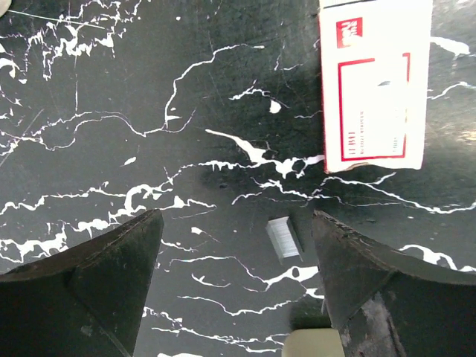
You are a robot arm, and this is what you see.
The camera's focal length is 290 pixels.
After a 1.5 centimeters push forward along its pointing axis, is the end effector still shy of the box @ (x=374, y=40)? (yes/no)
Yes.
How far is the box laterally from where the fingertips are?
Right 5.4 centimeters.
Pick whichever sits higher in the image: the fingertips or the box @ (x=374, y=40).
The box @ (x=374, y=40).
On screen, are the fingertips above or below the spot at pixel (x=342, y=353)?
Above.
